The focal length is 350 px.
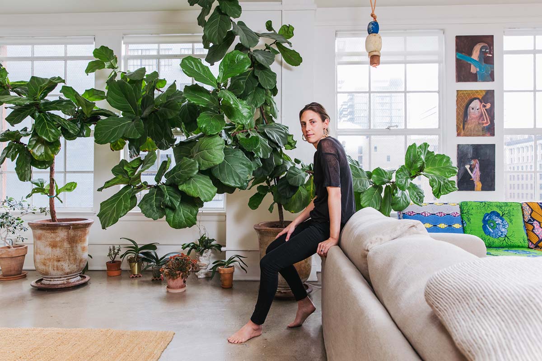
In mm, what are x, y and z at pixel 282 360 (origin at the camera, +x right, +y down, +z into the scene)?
(59, 960, 1875)

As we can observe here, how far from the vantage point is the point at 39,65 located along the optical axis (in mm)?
4137

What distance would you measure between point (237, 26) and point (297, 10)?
864mm

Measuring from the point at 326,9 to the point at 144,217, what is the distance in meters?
3.03

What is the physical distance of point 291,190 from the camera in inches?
112

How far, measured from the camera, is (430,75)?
12.6 ft

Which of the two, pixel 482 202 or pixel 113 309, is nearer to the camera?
pixel 113 309

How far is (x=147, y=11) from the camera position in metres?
3.92

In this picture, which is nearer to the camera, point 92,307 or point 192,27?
point 92,307

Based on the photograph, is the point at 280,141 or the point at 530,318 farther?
the point at 280,141

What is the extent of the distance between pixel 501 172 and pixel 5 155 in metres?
4.77

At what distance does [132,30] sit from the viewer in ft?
13.0

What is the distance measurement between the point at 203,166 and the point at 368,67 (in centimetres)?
246

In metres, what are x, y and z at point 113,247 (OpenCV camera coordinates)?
(-1.70, 0.72, 3.80)

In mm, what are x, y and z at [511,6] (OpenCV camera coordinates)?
(2524, -1835, 3705)

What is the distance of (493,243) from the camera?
3.19m

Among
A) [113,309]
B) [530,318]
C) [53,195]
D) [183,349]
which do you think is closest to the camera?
[530,318]

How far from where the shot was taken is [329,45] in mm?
3803

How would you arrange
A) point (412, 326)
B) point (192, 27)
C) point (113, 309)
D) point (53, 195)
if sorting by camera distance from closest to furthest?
point (412, 326) < point (113, 309) < point (53, 195) < point (192, 27)

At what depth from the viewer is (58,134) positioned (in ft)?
9.65

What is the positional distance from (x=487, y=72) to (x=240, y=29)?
104 inches

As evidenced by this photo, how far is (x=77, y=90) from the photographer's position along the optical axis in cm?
405

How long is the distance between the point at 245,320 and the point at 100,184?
2479 mm
